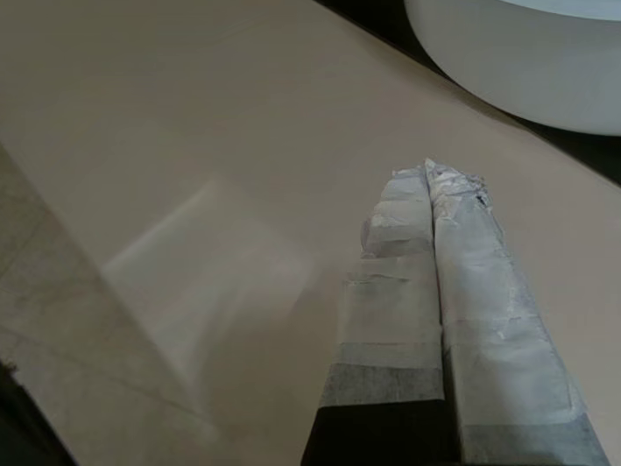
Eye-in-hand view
In camera coordinates, the surface at (x=316, y=128) has a depth of 409 mm.
In camera coordinates, the surface at (x=3, y=62) has a depth of 548 mm.
In camera coordinates, the surface at (x=368, y=15) has a depth of 455 mm.
In camera coordinates, the surface at (x=587, y=215) has a depth of 334 mm.
In camera coordinates, the surface at (x=215, y=40) has a depth of 488 mm.
